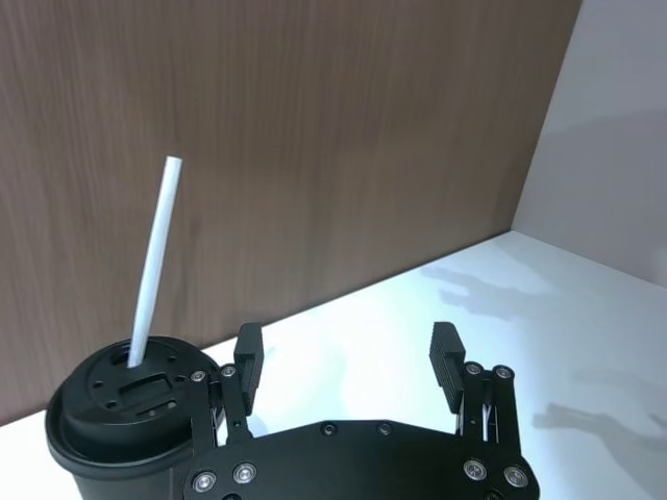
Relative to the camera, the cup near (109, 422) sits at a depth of 18.4 centimetres.
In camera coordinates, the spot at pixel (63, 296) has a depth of 29.7 centimetres.
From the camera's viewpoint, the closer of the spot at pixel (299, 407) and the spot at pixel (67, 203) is the spot at pixel (67, 203).
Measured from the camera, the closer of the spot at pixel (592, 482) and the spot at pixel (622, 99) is the spot at pixel (592, 482).
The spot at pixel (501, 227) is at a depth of 80.9 centimetres.
